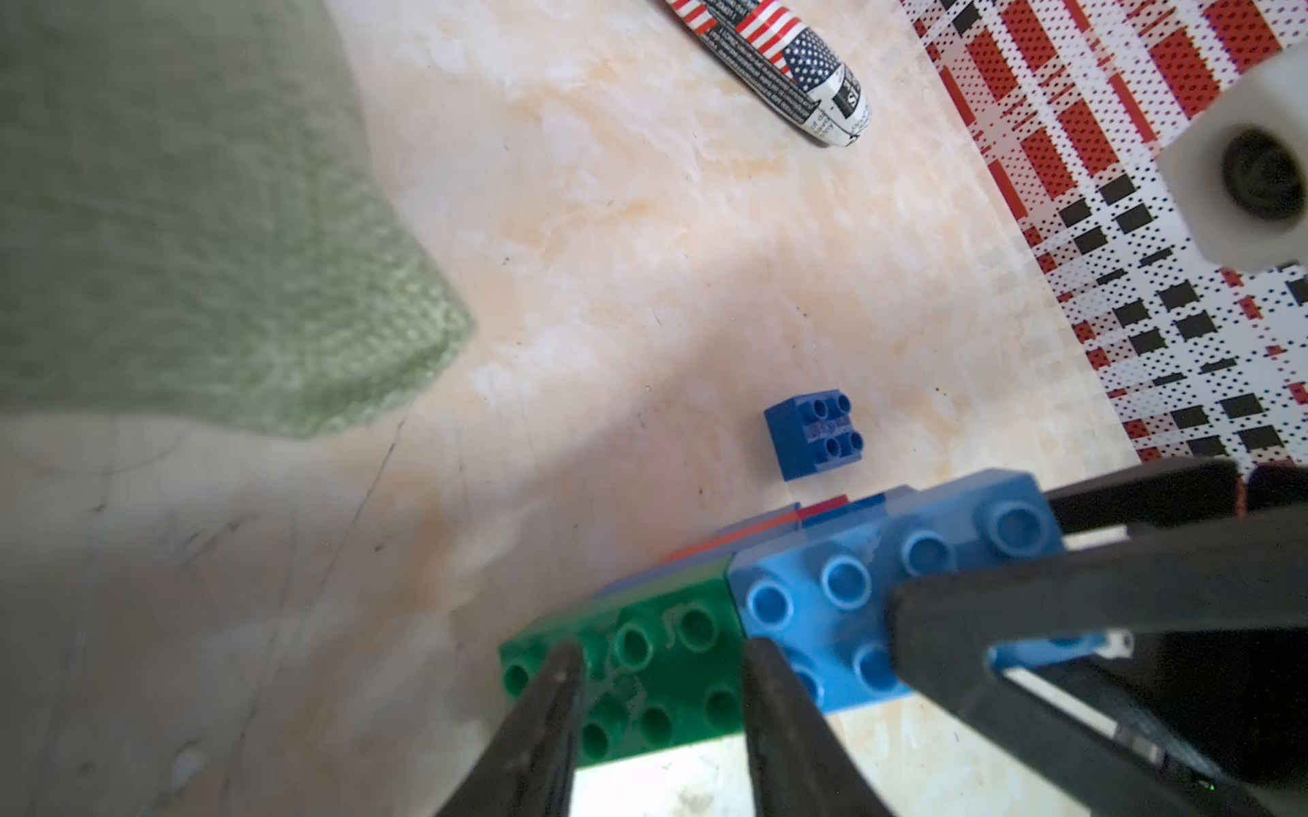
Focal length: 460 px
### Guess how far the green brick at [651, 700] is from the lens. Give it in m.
approx. 0.106 meters

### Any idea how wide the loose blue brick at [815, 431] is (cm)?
approx. 3.6 centimeters

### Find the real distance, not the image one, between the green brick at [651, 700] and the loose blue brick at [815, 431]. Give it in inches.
approx. 4.8 inches

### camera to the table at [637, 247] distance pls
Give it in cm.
approx. 19.9 centimeters

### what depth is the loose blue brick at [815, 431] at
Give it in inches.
approx. 7.6 inches

